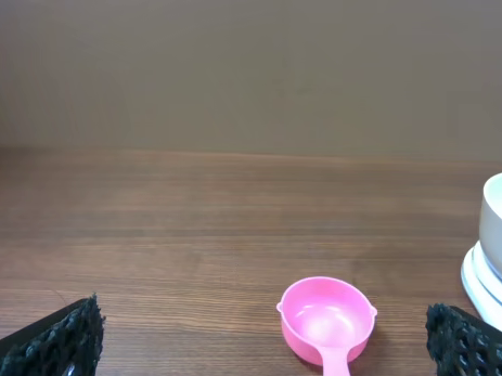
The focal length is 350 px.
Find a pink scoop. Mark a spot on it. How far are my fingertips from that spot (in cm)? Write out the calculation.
Where the fingertips would meet: pixel (270, 320), depth: about 9.5 cm
Pink scoop: pixel (324, 308), depth: about 31.0 cm
Forward = object depth - fingertip depth = 31.0 - 9.5 = 21.5 cm
Right of the fingertips: about 4.6 cm
Down from the fingertips: about 6.5 cm
Straight-line distance = sqrt(forward^2 + right^2 + down^2) = sqrt(21.5^2 + 4.6^2 + 6.5^2) = 22.9 cm
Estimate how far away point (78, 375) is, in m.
0.084
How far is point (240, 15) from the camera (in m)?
0.511
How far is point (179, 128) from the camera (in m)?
0.603
